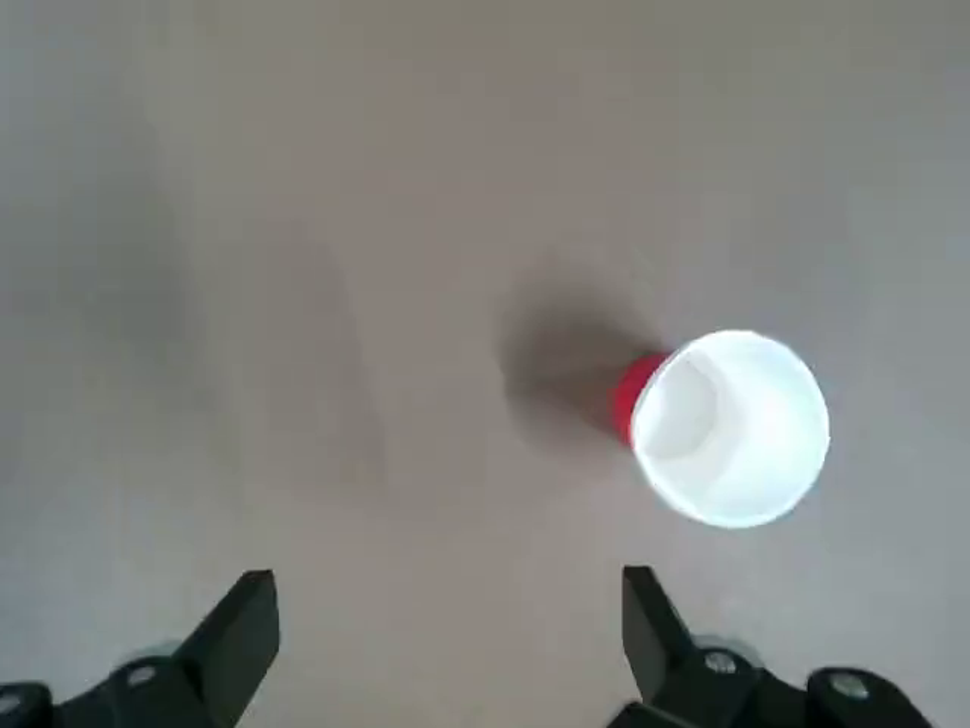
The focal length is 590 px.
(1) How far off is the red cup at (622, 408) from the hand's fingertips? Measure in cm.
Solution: roughly 14.7 cm
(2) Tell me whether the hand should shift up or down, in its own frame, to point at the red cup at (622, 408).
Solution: up
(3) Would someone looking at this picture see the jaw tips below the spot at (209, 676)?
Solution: no
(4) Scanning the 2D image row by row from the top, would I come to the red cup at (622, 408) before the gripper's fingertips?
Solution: yes
